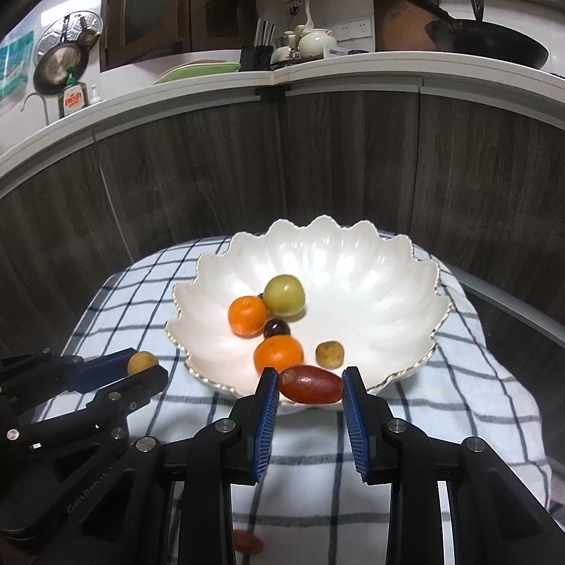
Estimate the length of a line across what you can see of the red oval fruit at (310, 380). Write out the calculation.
Actual size ≈ 1.7 cm
Opposite edges: (310, 365), (310, 404)
Size in pixels = 404 − 365 = 39 px
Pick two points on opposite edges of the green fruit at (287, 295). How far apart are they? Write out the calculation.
Actual size ≈ 4.5 cm
Opposite edges: (263, 295), (305, 295)
Size in pixels = 305 − 263 = 42 px
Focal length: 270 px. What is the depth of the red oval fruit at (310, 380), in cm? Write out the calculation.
Depth = focal length × actual size / size in pixels = 270 × 1.7 / 39 = 11.8 cm
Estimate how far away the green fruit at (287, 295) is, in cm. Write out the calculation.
Depth = focal length × actual size / size in pixels = 270 × 4.5 / 42 = 28.9 cm
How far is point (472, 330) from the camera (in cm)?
27.8
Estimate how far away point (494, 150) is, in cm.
29.3
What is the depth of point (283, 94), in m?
0.52
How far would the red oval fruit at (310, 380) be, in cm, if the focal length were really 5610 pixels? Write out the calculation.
Depth = focal length × actual size / size in pixels = 5610 × 1.7 / 39 = 244.5 cm
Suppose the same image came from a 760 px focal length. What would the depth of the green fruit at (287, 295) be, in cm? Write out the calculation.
Depth = focal length × actual size / size in pixels = 760 × 4.5 / 42 = 81.4 cm
